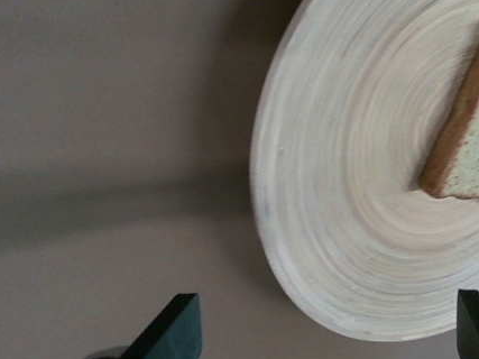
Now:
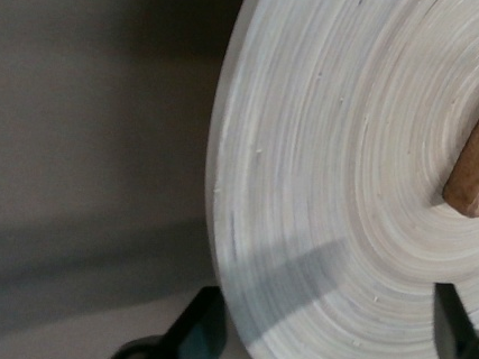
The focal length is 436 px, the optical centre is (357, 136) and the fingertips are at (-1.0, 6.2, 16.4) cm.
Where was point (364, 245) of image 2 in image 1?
[357, 216]
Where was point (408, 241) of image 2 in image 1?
[393, 216]
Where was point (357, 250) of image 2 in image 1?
[352, 220]
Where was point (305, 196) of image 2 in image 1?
[312, 179]
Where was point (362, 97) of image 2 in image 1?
[350, 113]
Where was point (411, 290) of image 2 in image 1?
[396, 253]
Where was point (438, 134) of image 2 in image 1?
[410, 137]
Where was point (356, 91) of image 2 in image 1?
[344, 110]
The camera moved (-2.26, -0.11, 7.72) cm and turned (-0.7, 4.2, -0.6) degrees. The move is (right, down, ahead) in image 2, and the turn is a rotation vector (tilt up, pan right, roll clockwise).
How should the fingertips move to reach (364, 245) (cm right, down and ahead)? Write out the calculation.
Same point in image 1: (357, 216)
Lens distortion: small
With the camera's turn undone = (357, 216) rotated by (0.7, -4.2, 0.6) degrees = (324, 211)
Shift in x = 324 - 364 = -40 px
Pixels from centre = 324 - 357 = -33 px
Depth = (focal length · move right - pixels from centre · move ahead) / shift = (436 · (-2.26) - (-33) · 7.72) / (-40) = (-985.36 - (-254.76)) / (-40) = -730.6 / (-40) = 18.3 cm
Right of the camera = (x - centre x) · depth / focal length = (364 - 357) · 18.3 / 436 = 0.3 cm
Down from the camera = (y - centre y) · depth / focal length = (245 - 136) · 18.3 / 436 = 4.6 cm
Offset = (right, down, depth) - fingertips = (0.3, 4.6, 18.3) - (-1.0, 6.2, 16.4) = (1.3, -1.6, 1.9) cm
Between the fingers? no
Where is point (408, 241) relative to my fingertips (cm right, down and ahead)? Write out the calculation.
Same point in image 1: (393, 216)
Lens distortion: small
With the camera's turn undone = (393, 216) rotated by (0.7, -4.2, 0.6) degrees = (360, 210)
Shift in x = 360 - 408 = -48 px
Pixels from centre = 360 - 357 = 3 px
Depth = (focal length · move right - pixels from centre · move ahead) / shift = (436 · (-2.26) - 3 · 7.72) / (-48) = (-985.36 - 23.16) / (-48) = -1008.52 / (-48) = 21.0 cm
Right of the camera = (x - centre x) · depth / focal length = (408 - 357) · 21.0 / 436 = 2.5 cm
Down from the camera = (y - centre y) · depth / focal length = (241 - 136) · 21.0 / 436 = 5.1 cm
Offset = (right, down, depth) - fingertips = (2.5, 5.1, 21.0) - (-1.0, 6.2, 16.4) = (3.5, -1.1, 4.6) cm
Between the fingers? no
